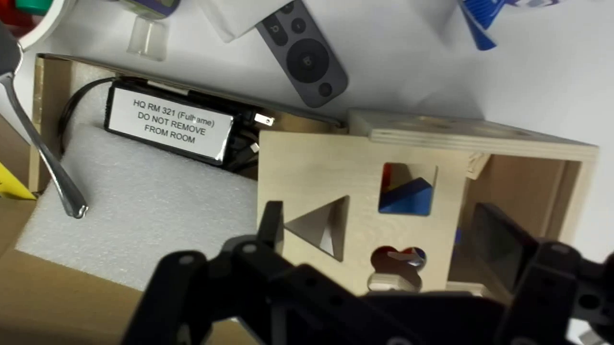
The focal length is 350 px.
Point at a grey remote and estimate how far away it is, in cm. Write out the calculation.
Pixel: (289, 30)
Endpoints: (283, 68), (326, 41)
Size in pixels = √((326 − 283)² + (68 − 41)²) = 51 px
Real size ≈ 4.6 cm
Depth = focal length × real size / size in pixels = 350 × 4.6 / 51 = 31.6 cm
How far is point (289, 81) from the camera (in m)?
0.334
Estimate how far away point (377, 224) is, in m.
0.236
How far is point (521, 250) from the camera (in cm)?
12.4
